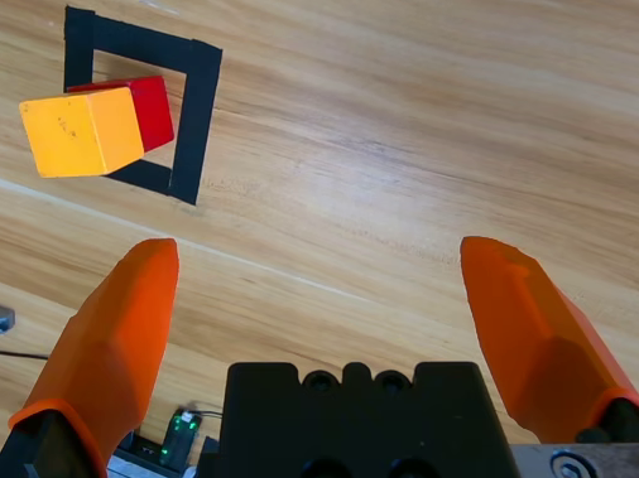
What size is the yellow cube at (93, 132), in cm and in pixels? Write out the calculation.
Actual size ~ 5.3 cm
Edges: (31, 143), (138, 125)
Size in the image = sqrt((138 - 31)**2 + (143 - 125)**2) = 109 px
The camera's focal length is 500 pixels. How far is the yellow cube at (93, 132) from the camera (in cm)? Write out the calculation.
Depth = focal length * actual size / size in the image = 500 * 5.3 / 109 = 24.3 cm
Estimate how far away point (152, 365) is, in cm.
11.9
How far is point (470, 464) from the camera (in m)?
0.07
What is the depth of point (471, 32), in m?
0.26
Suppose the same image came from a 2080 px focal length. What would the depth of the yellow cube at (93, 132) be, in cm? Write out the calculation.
Depth = focal length * actual size / size in the image = 2080 * 5.3 / 109 = 101.1 cm
